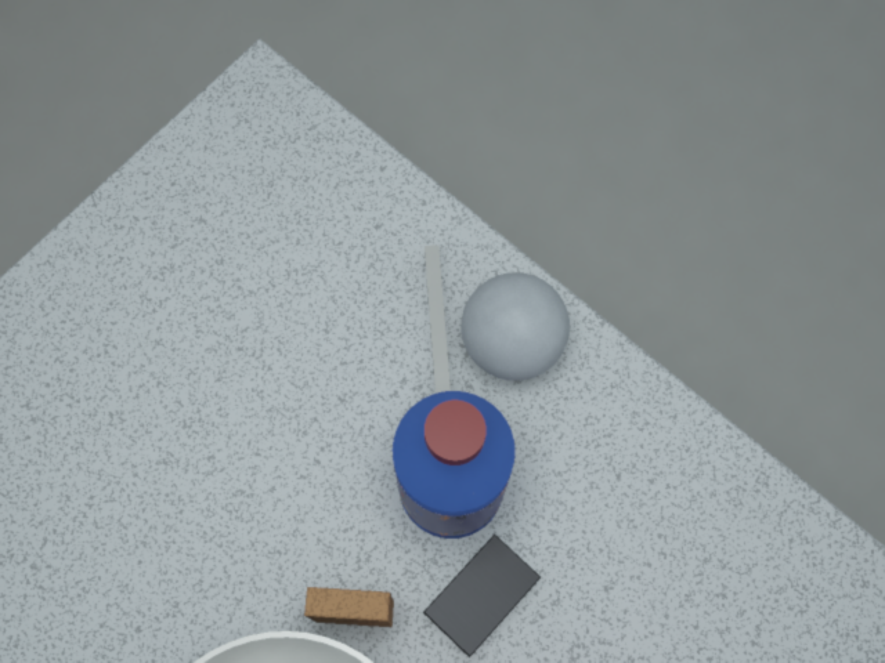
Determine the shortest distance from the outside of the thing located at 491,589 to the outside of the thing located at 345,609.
2 centimetres.
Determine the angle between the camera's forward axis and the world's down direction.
18°.
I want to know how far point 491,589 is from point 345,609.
10 centimetres.
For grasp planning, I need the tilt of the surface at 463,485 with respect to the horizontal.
58°.
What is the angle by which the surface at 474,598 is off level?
0°.
